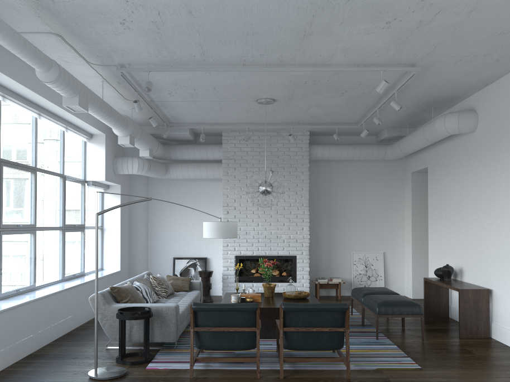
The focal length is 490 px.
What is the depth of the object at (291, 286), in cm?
698.1
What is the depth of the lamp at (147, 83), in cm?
551.5
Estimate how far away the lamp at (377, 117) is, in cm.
735.5
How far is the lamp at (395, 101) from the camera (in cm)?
637.1
